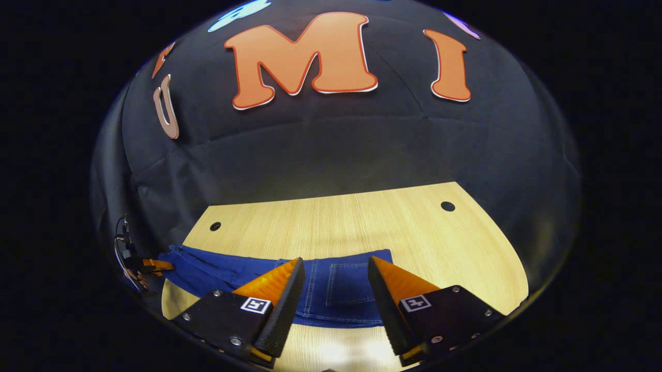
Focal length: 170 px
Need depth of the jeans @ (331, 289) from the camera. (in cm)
Roughly 27.8 cm.
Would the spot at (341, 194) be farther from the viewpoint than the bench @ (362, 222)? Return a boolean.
true
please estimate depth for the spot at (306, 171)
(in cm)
Depth: 50.6 cm.
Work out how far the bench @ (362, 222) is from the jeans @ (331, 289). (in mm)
My estimate is 256 mm.
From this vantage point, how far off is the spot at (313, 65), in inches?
Maybe 10.5 in.
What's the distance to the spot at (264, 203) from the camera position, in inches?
The camera is 24.3 in from the spot at (264, 203).
